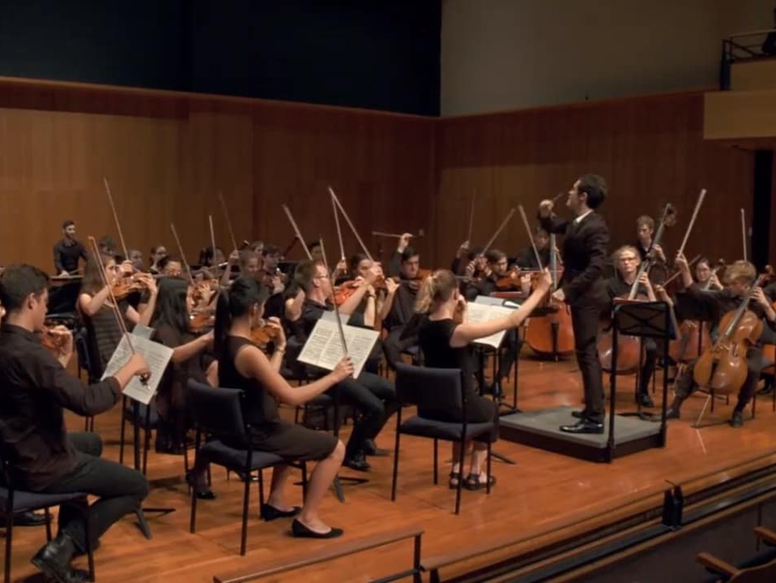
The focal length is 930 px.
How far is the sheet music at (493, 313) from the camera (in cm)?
539.8
